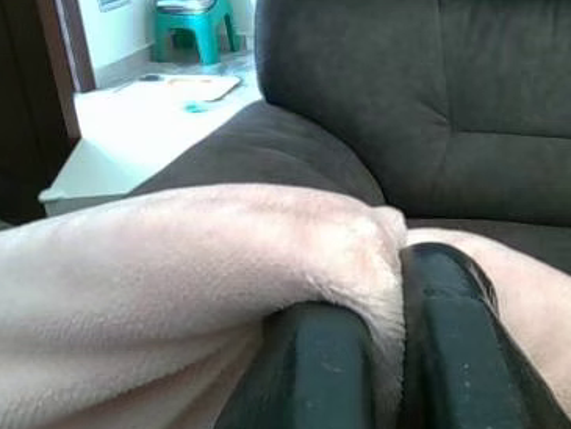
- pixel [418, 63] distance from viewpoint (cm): 87.1
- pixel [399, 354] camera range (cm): 7.5
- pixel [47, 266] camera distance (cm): 9.8
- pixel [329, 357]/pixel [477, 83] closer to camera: pixel [329, 357]
